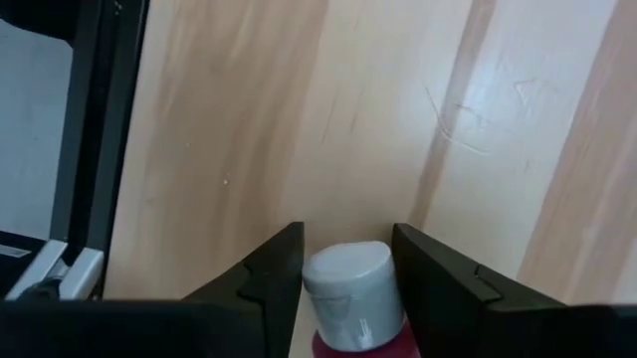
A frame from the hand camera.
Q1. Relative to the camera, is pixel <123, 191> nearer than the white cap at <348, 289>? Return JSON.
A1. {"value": false}

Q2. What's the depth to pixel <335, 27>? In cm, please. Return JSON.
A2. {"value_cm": 9.9}

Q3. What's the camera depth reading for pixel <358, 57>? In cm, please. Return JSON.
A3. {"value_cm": 10.0}

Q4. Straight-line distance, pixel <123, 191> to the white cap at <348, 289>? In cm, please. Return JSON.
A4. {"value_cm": 8.0}

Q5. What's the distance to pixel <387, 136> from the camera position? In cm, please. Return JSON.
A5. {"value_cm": 10.4}

